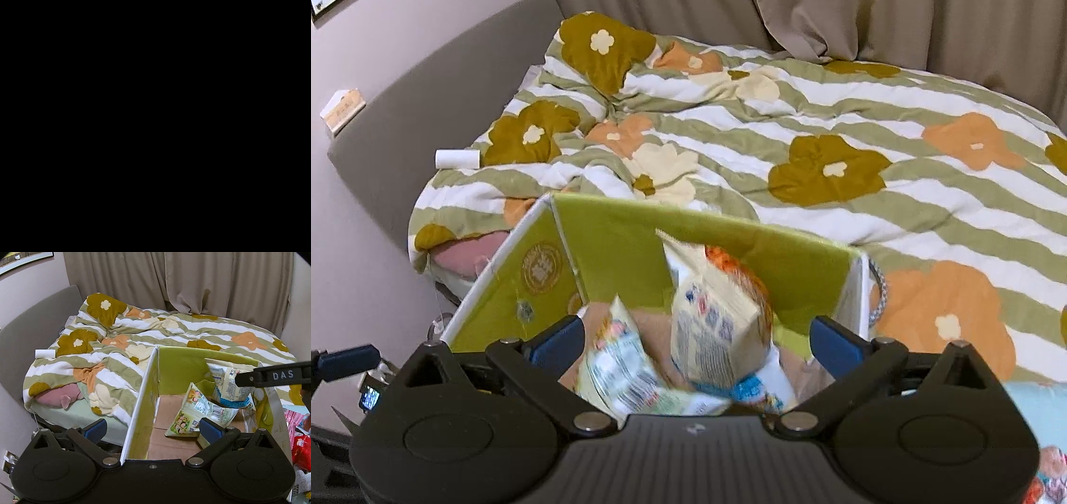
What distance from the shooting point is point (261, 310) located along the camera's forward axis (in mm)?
945

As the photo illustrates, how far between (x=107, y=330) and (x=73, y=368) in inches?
17.89

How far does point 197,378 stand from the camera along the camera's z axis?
1.033 ft

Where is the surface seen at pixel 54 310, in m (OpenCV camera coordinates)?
(-0.785, -0.603, 0.819)

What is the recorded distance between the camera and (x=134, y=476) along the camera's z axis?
5.1 centimetres

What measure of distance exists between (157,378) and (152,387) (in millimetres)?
34

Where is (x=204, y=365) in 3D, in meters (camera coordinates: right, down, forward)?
(0.109, -0.045, 0.294)

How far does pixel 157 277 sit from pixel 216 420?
1.229m

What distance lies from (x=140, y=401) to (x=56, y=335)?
108.9cm

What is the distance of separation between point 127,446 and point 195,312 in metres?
1.252

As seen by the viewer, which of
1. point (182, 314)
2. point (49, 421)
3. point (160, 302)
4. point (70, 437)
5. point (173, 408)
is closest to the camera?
point (70, 437)

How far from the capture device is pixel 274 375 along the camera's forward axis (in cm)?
10.7

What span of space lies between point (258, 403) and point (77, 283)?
5.370ft

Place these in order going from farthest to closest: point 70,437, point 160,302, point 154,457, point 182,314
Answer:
point 160,302 → point 182,314 → point 154,457 → point 70,437

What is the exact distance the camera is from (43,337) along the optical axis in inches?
30.55

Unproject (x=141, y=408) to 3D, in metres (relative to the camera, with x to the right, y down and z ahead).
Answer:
(-0.018, 0.032, 0.203)

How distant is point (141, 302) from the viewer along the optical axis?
1.216 m

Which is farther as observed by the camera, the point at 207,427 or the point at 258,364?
the point at 258,364

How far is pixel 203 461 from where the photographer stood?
60mm

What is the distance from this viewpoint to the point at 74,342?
2.564ft

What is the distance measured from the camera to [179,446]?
0.881 ft

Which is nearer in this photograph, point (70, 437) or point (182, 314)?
point (70, 437)

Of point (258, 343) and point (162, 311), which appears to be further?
point (162, 311)
